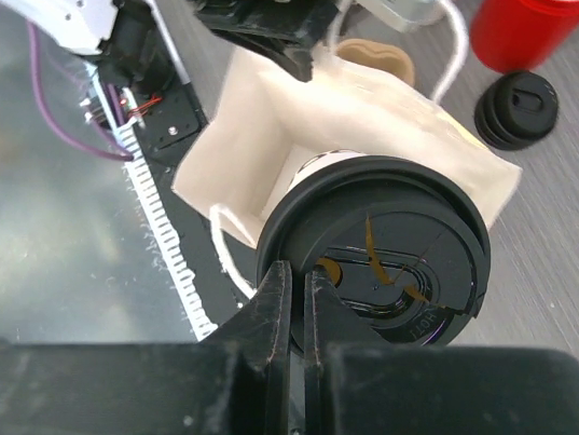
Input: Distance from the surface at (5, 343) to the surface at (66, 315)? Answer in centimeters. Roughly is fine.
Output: 10 cm
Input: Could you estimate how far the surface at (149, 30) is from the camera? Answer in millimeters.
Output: 477 mm
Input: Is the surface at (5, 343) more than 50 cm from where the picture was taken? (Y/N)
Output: Y
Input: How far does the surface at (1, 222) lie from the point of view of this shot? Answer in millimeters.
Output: 612 mm
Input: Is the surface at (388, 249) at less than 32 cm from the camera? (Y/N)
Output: Y
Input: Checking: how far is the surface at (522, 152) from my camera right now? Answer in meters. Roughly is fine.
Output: 0.51 m
